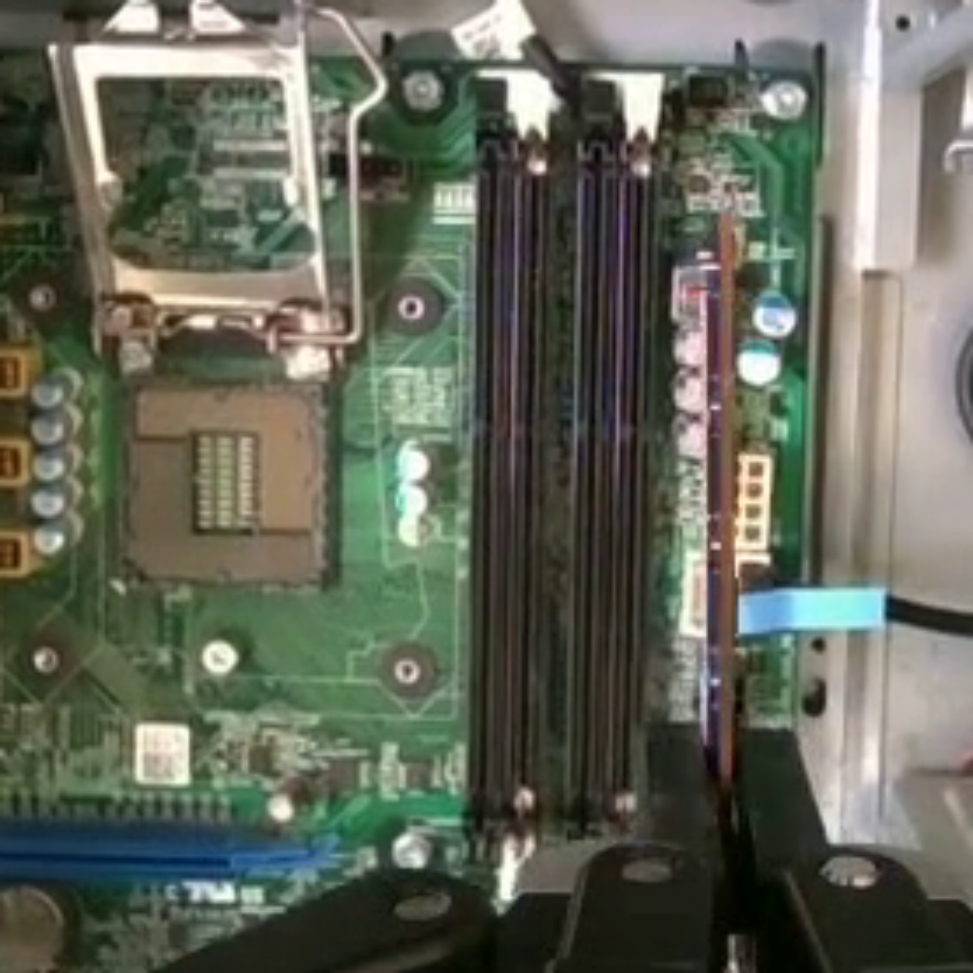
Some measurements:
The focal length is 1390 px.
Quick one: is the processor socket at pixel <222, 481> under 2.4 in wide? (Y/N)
Y.
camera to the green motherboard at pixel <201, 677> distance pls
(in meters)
0.287 m.
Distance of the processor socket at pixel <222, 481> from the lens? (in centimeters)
28.3 cm.
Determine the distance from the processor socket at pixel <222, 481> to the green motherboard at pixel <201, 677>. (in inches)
1.7 in.
